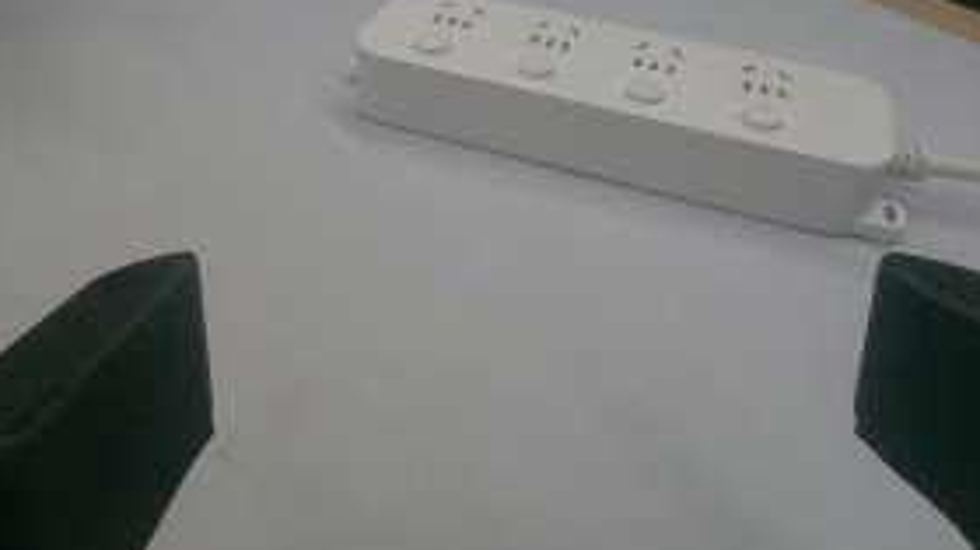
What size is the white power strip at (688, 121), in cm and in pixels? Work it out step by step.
Real size ≈ 19.1 cm
Edges: (359, 51), (889, 165)
Size in the image = √((889 − 359)² + (165 − 51)²) = 542 px
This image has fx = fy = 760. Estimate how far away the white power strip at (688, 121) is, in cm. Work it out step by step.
Distance from the camera = focal length × real size ÷ size in the image = 760 × 19.1 ÷ 542 = 26.8 cm
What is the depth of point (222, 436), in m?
0.198
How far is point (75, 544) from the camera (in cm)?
6.3
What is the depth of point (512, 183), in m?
0.286
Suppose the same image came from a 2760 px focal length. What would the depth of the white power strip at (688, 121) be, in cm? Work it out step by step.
Distance from the camera = focal length × real size ÷ size in the image = 2760 × 19.1 ÷ 542 = 97.3 cm
